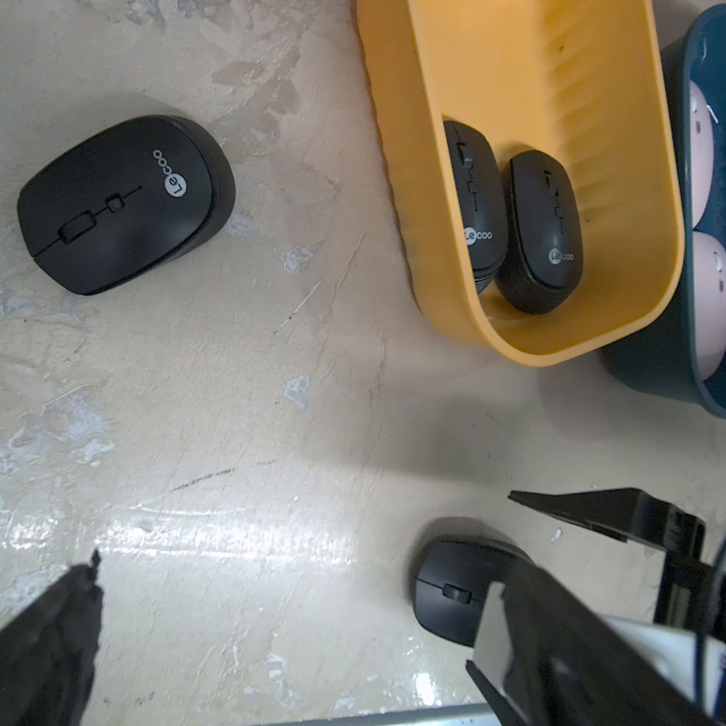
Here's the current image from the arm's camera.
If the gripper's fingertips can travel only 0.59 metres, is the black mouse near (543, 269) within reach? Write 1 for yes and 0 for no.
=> 1
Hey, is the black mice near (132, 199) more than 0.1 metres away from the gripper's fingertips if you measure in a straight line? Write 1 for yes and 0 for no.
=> 1
